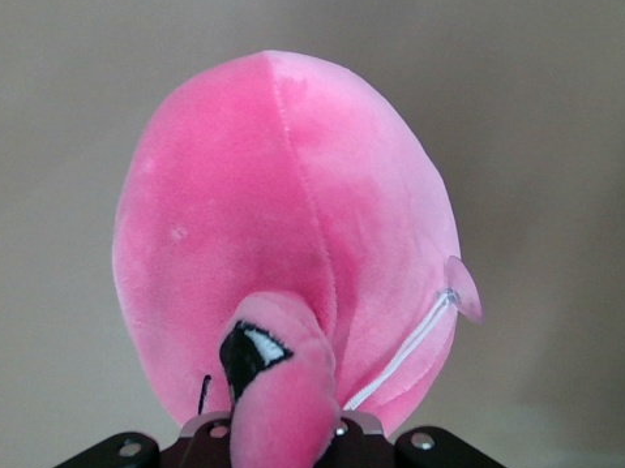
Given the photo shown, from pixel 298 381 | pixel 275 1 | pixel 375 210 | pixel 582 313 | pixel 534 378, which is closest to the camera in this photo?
pixel 298 381

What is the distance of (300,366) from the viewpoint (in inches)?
4.25

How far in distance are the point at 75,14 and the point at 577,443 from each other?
908mm

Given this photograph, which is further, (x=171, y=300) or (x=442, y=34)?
(x=442, y=34)

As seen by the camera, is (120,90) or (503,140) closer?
(120,90)

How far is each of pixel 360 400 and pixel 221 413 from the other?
0.036 meters

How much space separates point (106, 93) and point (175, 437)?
0.473 metres

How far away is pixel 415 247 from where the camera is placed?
14.2 centimetres

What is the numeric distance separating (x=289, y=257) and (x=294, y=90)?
4.9 centimetres

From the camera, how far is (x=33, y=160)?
0.508 m

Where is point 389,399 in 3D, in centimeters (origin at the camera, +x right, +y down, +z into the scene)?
(2.1, 4.5, 14.1)

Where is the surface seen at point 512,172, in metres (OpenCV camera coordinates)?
(0.228, -0.070, 0.568)

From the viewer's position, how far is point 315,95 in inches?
5.69

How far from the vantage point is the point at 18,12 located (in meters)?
0.443

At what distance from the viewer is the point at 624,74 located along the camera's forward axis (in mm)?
526

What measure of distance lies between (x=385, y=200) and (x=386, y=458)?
0.211 ft

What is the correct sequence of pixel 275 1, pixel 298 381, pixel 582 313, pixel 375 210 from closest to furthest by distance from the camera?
pixel 298 381 < pixel 375 210 < pixel 275 1 < pixel 582 313

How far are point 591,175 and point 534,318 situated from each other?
0.208 m

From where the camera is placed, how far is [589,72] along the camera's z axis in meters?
0.520

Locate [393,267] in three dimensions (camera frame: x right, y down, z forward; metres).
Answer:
(0.022, 0.009, 0.138)

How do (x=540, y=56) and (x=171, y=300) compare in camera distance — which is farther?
(x=540, y=56)

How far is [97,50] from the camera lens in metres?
0.464

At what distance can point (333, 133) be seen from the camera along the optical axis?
14.1 centimetres
